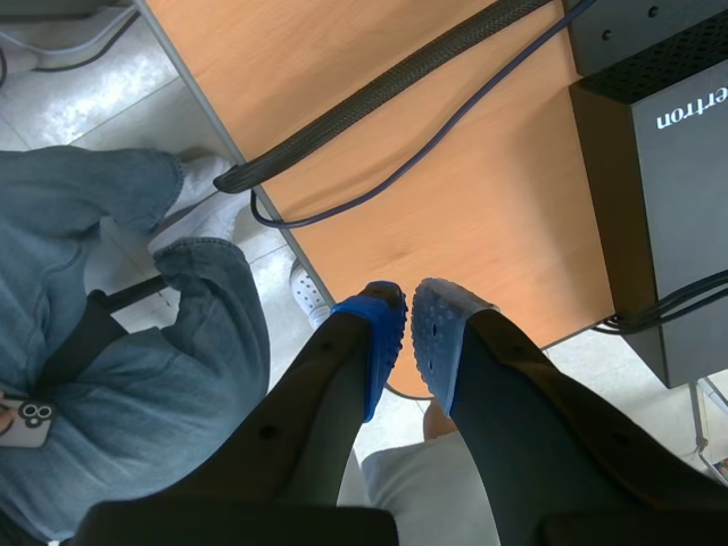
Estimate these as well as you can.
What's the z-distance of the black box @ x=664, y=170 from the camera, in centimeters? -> ~26.9 centimeters
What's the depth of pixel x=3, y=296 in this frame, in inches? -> ~23.9 inches
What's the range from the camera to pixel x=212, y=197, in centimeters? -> ~102.0 centimeters
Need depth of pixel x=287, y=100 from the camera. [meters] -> ~0.308 meters
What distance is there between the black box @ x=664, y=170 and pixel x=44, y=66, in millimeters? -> ~1148 millimeters
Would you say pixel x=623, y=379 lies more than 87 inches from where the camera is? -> No
